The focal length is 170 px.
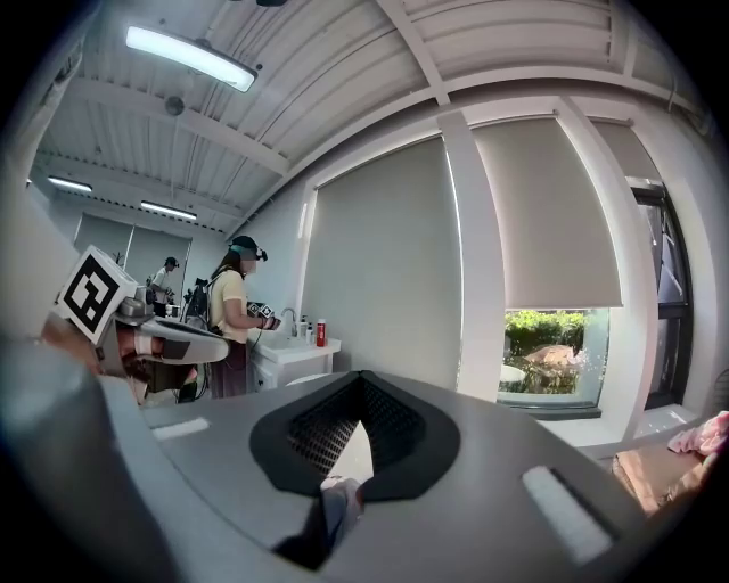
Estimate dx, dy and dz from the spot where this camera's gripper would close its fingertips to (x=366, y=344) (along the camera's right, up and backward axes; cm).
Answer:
(3.6, -36.4, -116.9)

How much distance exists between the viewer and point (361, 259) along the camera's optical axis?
1411mm

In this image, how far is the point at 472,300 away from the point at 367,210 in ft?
3.721

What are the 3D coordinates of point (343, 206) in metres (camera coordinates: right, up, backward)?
(-0.191, 0.840, -1.647)

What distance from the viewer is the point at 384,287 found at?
49.34 inches

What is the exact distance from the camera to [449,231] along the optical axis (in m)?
1.028

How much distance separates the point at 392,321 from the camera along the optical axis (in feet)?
3.872

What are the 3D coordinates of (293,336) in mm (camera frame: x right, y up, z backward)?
(-607, -414, -1435)

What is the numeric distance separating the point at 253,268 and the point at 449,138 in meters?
1.663

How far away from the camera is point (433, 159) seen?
1136 millimetres

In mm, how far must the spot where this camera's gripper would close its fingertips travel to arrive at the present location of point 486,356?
883

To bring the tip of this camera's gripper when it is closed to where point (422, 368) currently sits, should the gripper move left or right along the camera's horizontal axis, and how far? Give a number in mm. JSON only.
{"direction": "right", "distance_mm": 386}

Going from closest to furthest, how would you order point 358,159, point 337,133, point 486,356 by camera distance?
1. point 486,356
2. point 337,133
3. point 358,159

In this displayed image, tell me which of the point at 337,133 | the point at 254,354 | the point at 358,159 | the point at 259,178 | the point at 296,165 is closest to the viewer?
the point at 254,354

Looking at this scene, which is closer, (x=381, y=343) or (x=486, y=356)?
(x=486, y=356)

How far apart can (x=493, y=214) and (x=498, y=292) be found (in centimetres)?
41.6

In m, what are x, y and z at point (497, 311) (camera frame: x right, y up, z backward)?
(0.642, -0.105, -0.699)

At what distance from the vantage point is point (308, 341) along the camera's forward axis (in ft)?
4.118

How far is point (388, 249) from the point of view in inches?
50.26

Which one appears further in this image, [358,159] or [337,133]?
[358,159]

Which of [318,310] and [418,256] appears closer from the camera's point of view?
[418,256]

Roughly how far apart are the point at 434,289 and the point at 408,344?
15.52 inches

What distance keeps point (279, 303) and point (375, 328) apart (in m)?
1.225

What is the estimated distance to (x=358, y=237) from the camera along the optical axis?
4.817ft

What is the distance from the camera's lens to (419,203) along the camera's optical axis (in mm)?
1171

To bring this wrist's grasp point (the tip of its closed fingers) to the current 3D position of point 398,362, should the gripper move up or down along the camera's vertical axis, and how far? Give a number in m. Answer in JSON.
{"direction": "down", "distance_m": 0.444}

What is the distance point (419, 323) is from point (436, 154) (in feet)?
4.384
